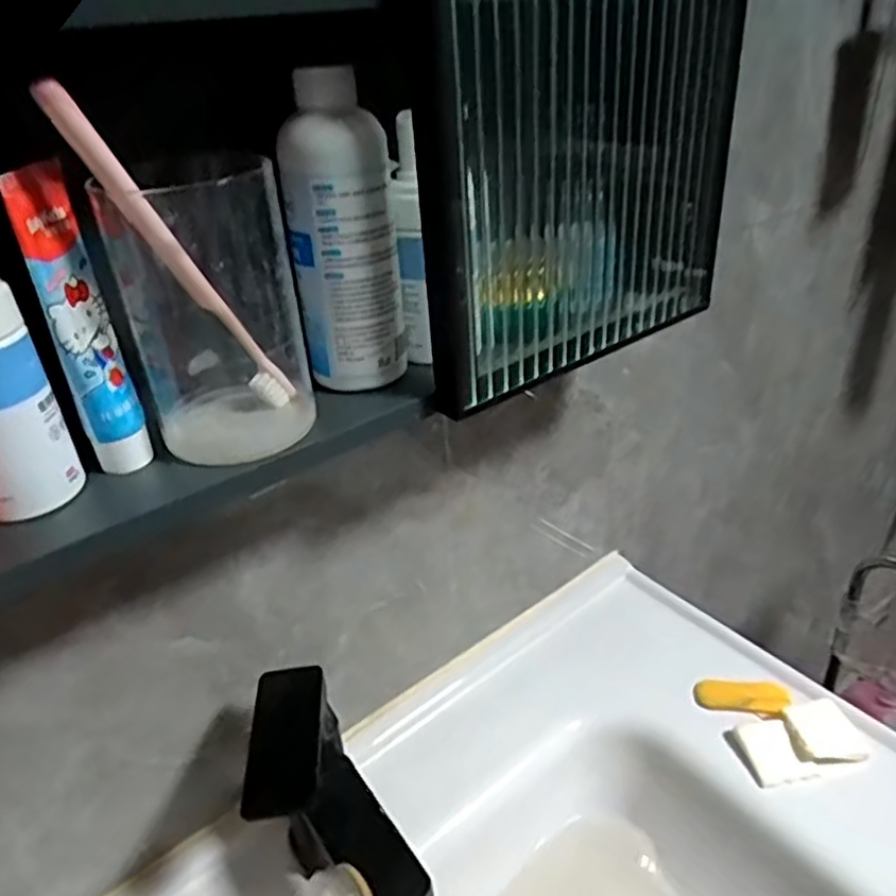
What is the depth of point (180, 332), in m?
0.318
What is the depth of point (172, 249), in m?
0.323
